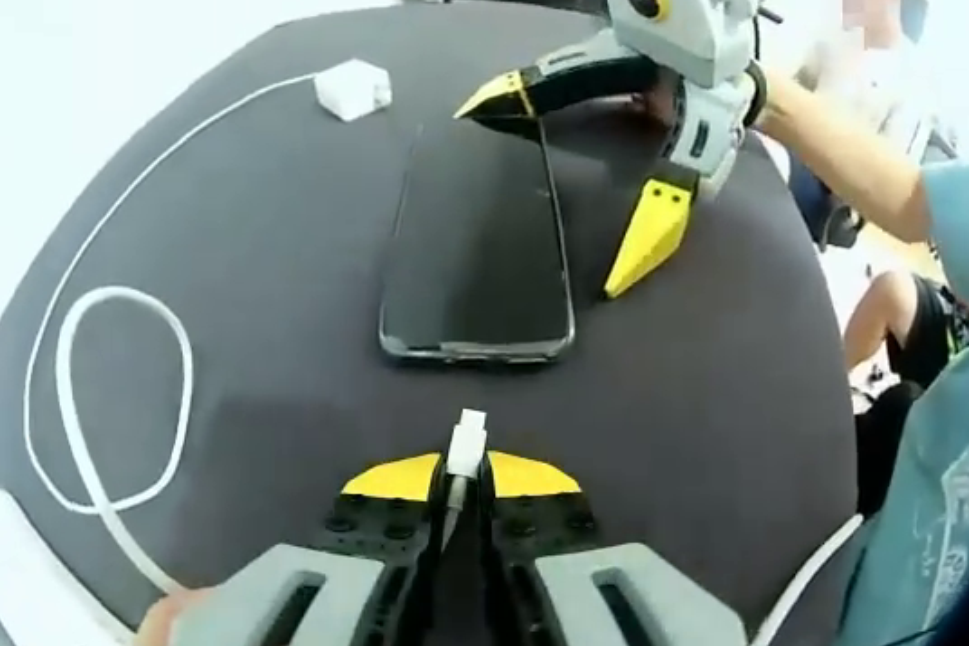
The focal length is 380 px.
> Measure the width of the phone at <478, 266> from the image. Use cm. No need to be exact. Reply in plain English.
Measured across, the phone at <478, 266> comes to 8 centimeters.
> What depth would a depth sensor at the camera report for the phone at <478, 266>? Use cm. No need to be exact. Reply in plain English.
The phone at <478, 266> sits 16 centimeters from the camera.
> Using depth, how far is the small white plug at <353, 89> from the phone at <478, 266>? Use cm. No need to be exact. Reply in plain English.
The direct distance between the small white plug at <353, 89> and the phone at <478, 266> works out to 18 centimeters.
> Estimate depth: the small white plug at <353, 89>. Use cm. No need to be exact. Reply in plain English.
The small white plug at <353, 89> has a depth from the camera of 25 centimeters.
